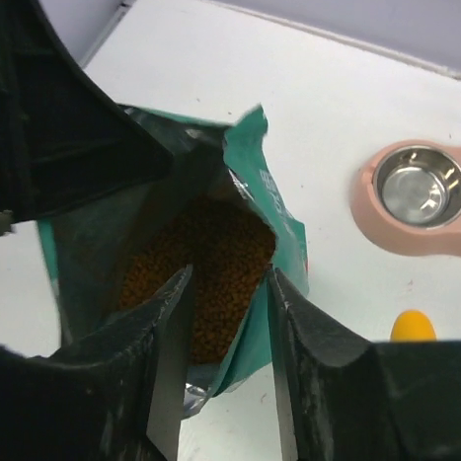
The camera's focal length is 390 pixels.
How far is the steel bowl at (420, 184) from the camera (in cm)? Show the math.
Physical span ≈ 11.8 cm
Edge pixels: (389, 154), (454, 219)
Span in the image = √((454 - 389)² + (219 - 154)²) = 92 px
Depth = focal length × physical span / span in the image = 390 × 11.8 / 92 = 50.0 cm
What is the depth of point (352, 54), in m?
0.647
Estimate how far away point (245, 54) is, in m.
0.664
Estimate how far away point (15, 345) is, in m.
0.523
